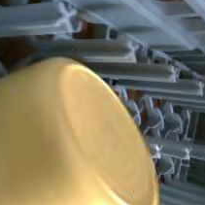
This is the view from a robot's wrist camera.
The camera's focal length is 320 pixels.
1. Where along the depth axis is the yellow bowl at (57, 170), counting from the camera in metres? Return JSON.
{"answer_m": 0.124}
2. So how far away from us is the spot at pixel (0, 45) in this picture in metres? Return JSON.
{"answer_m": 0.203}
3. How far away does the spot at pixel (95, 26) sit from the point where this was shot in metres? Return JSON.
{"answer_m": 0.273}
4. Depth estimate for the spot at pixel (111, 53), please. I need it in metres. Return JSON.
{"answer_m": 0.198}
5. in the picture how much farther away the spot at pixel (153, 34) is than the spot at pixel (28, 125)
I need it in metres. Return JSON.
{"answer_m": 0.158}
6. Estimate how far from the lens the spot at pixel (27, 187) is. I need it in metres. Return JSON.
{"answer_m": 0.122}
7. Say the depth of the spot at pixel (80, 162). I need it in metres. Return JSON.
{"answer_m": 0.127}
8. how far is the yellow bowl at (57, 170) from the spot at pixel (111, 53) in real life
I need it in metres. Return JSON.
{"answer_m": 0.096}
